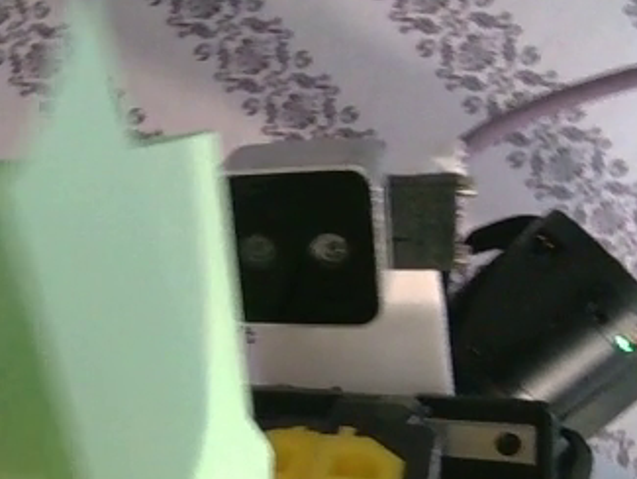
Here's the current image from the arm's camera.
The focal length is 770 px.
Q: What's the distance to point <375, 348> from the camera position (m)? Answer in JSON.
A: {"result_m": 0.210}
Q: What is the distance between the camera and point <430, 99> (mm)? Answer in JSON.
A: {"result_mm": 665}
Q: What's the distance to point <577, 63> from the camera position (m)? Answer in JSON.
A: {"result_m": 0.665}
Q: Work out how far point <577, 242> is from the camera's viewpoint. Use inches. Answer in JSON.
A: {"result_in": 10.2}
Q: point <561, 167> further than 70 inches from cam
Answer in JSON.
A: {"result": false}
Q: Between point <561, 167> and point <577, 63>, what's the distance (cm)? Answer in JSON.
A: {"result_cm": 8.2}
